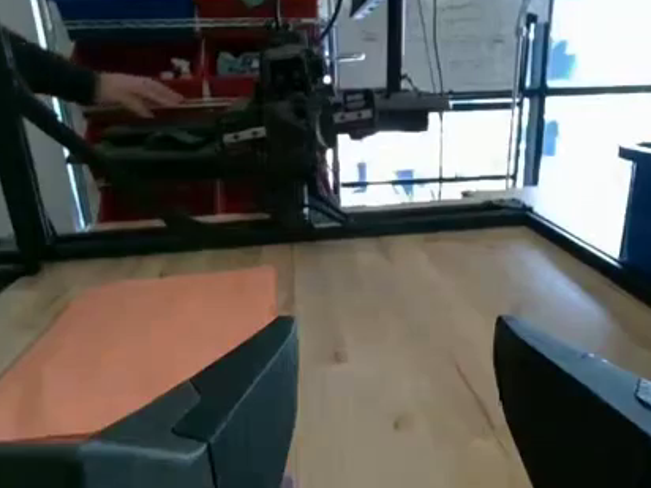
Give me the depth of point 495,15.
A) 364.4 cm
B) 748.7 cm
A)
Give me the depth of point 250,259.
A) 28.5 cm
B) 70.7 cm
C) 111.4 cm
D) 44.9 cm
B)
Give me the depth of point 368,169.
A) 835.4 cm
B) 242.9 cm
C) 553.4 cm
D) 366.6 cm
D)
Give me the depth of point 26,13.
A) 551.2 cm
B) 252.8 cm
B)
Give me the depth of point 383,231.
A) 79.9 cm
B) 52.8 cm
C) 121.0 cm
A)
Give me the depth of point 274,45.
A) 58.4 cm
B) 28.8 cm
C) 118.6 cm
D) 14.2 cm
A)
